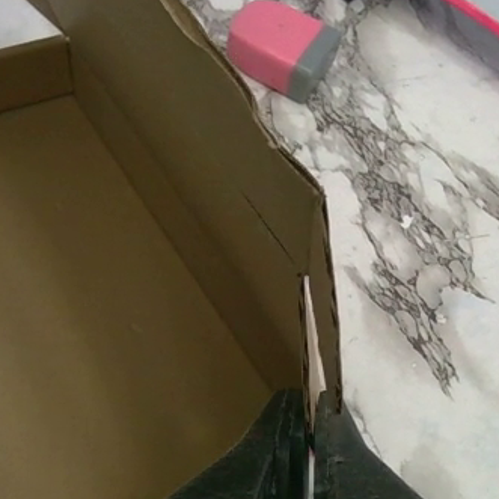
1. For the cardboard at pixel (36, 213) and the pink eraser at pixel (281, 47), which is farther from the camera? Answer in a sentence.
Of the cardboard at pixel (36, 213) and the pink eraser at pixel (281, 47), the more remote from the camera is the pink eraser.
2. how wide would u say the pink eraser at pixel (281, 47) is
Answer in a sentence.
The breadth of the pink eraser at pixel (281, 47) is about 5.4 cm.
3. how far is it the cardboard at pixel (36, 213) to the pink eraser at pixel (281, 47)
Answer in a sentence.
Measured in 3D, the distance from the cardboard at pixel (36, 213) to the pink eraser at pixel (281, 47) is 14.8 cm.
